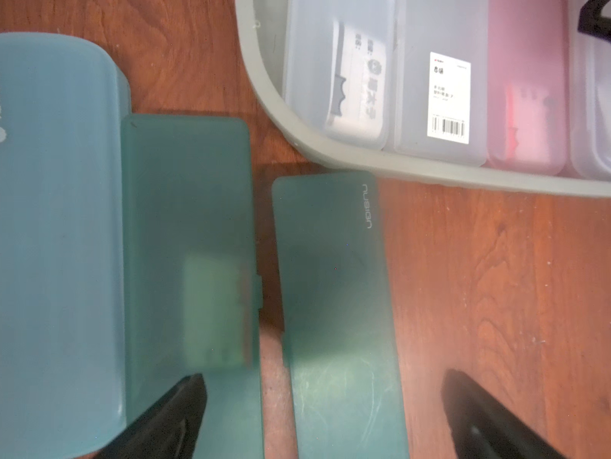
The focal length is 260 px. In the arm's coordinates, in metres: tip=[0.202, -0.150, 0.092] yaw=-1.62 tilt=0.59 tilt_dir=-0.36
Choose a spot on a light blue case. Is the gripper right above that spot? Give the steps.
Light blue case: pixel (47, 99)
Where the gripper would land: (307, 337)
Offset right in the picture ≈ -0.143 m
Offset up in the picture ≈ 0.126 m
Picture right, in the arm's axes = (cos(yaw), sin(yaw)) = (cos(-1.62), sin(-1.62)) = (-0.049, -0.999)
Picture up, in the arm's axes = (-sin(yaw), cos(yaw)) = (0.999, -0.049)
Move = offset right * picture right + offset up * picture up = -0.143 * (-0.049, -0.999) + 0.126 * (0.999, -0.049) = (0.133, 0.137) m
New position = tip + move = (0.202, -0.150) + (0.133, 0.137) = (0.335, -0.013) m
Length of the move = sqrt(0.133^2 + 0.137^2) = 0.191 m
Lined up (within 0.02 m)? 0.191 >= 0.02, so no
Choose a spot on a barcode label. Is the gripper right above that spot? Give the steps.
Barcode label: pixel (447, 126)
Where the gripper would land: (307, 337)
Offset right in the picture ≈ 0.095 m
Offset up in the picture ≈ 0.126 m
Picture right, in the arm's axes = (cos(yaw), sin(yaw)) = (cos(-1.62), sin(-1.62)) = (-0.049, -0.999)
Picture up, in the arm's axes = (-sin(yaw), cos(yaw)) = (0.999, -0.049)
Move = offset right * picture right + offset up * picture up = 0.095 * (-0.049, -0.999) + 0.126 * (0.999, -0.049) = (0.121, -0.101) m
New position = tip + move = (0.202, -0.150) + (0.121, -0.101) = (0.323, -0.251) m
Length of the move = sqrt(0.121^2 + (-0.101)^2) = 0.158 m
Lined up (within 0.02 m)? 0.158 >= 0.02, so no
